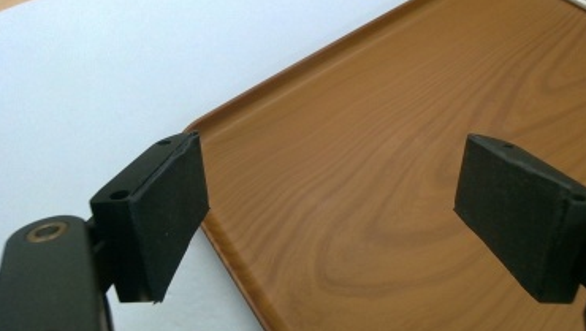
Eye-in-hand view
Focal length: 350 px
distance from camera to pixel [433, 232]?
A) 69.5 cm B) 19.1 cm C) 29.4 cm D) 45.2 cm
B
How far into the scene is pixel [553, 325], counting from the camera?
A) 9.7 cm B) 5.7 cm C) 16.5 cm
C
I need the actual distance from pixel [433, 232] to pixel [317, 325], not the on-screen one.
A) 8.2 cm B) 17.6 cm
A
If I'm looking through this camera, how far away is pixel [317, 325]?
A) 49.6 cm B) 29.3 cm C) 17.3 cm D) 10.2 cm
C
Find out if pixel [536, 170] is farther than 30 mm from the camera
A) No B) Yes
B
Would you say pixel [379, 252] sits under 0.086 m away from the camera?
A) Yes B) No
B
